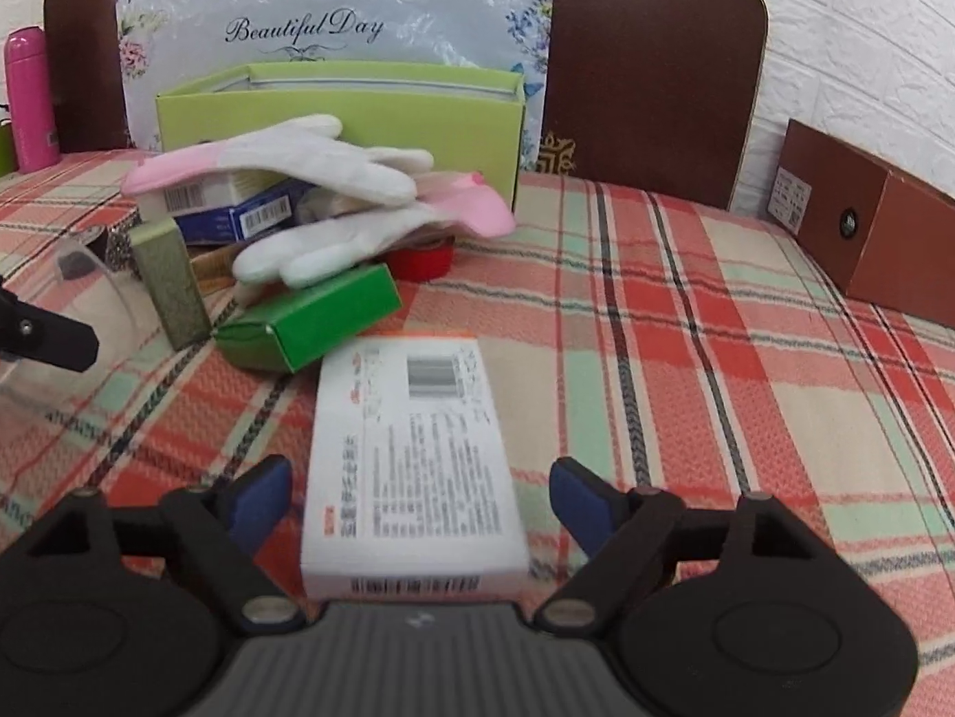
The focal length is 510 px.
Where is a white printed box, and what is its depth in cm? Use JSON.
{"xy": [411, 457], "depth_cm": 14.6}
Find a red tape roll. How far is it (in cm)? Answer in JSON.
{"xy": [425, 258], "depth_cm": 28.3}
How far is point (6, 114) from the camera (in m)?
0.500
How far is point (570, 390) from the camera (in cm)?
22.3
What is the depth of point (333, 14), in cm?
41.3
